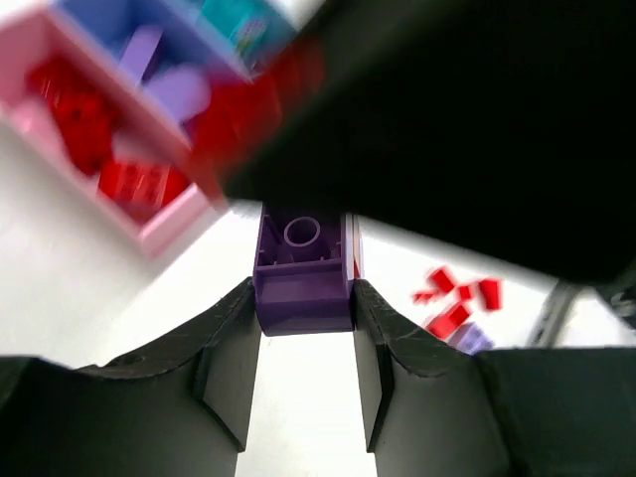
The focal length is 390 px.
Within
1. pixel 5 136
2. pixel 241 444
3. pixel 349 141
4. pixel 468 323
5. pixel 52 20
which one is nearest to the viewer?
pixel 349 141

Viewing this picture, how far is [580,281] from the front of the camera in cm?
7.1

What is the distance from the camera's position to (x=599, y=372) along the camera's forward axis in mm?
32

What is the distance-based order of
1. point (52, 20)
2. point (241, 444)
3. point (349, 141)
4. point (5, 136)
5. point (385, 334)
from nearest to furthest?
point (349, 141) → point (385, 334) → point (241, 444) → point (52, 20) → point (5, 136)

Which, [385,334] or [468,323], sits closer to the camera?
[385,334]

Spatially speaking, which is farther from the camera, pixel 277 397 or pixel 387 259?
pixel 387 259

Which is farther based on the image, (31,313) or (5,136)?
(5,136)

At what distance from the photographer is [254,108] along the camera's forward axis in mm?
100

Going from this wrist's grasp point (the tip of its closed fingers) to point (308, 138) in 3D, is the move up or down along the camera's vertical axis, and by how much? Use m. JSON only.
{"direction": "up", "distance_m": 0.035}

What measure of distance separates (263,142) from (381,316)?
54 millimetres

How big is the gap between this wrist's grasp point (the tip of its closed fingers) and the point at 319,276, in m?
0.02

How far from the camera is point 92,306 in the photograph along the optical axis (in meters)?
0.29

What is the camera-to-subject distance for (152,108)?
0.27 meters

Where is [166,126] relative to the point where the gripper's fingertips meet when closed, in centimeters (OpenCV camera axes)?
(-10.5, -10.0, 12.7)

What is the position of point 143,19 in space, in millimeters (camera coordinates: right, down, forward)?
(-151, -191, 328)

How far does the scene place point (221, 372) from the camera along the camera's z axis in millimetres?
88

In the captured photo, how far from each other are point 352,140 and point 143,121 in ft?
0.92

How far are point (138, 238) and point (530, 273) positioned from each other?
234mm

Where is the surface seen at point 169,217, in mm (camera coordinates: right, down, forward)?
(-101, -18, 259)

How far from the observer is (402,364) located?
0.07 meters

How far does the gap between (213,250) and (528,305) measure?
0.34 meters

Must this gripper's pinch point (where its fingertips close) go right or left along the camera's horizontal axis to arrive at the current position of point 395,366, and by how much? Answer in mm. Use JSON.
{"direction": "right", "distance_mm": 19}

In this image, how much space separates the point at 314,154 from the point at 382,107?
1.6 centimetres

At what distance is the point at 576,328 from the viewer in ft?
1.44

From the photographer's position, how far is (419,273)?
393 mm

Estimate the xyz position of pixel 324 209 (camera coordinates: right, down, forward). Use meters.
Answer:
(0.001, -0.007, 0.081)

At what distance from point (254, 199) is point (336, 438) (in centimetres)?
29.7
